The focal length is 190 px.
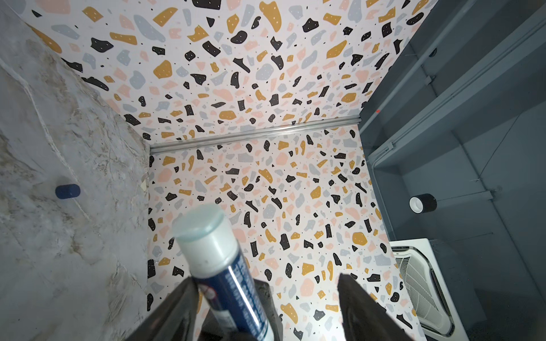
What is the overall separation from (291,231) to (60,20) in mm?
816

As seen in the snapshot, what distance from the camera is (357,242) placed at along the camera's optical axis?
0.80 meters

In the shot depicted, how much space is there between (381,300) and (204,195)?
0.79m

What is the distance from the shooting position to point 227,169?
2.703ft

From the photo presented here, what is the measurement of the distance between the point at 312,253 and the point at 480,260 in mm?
2444

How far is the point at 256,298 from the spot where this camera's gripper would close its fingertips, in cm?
1.6

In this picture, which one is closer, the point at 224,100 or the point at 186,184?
the point at 224,100

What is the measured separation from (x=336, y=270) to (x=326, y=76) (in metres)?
0.68

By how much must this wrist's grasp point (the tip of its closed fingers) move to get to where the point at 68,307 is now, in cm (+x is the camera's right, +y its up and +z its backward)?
(-37.2, -16.9, -25.8)

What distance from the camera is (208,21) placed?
43.7cm

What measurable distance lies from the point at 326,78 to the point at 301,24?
0.719 ft

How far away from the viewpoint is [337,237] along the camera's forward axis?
794 mm

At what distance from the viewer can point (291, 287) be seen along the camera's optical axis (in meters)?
0.72

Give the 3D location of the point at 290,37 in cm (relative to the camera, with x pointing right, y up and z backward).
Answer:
(5.8, 35.6, -51.0)

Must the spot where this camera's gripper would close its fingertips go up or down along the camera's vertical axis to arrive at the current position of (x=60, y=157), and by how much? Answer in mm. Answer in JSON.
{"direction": "up", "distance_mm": 93}

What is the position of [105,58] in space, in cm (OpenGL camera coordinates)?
(-39.8, 27.6, -46.4)

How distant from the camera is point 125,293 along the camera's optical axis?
0.50 metres

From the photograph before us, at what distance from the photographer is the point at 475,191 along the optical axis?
6.733 feet

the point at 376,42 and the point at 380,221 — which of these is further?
the point at 380,221

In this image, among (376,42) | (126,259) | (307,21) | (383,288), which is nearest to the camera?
(307,21)

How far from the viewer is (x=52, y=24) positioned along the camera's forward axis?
386mm

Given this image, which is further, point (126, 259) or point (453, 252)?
point (453, 252)

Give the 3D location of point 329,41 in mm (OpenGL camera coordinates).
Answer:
(171, 370, -545)

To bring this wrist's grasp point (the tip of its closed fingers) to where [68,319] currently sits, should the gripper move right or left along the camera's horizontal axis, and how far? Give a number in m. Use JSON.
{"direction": "left", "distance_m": 0.369}

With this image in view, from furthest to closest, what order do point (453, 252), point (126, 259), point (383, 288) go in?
point (453, 252)
point (383, 288)
point (126, 259)

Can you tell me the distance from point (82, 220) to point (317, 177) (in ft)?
2.51

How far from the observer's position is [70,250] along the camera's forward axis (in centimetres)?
37.4
